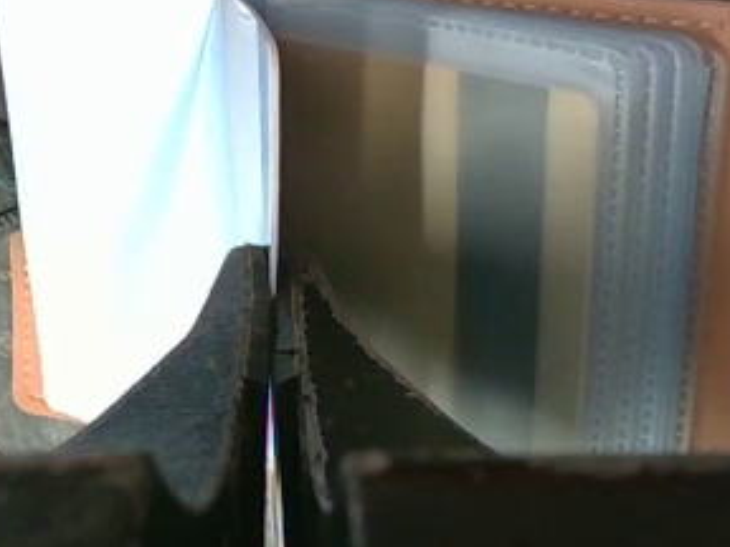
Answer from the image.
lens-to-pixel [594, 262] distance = 4.9in
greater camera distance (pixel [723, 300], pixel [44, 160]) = pixel [44, 160]
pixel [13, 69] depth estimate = 7.3in
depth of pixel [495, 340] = 5.4in
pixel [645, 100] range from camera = 4.5in
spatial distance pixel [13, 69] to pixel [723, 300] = 5.3in
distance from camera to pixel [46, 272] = 7.8in
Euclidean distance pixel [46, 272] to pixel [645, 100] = 5.1in
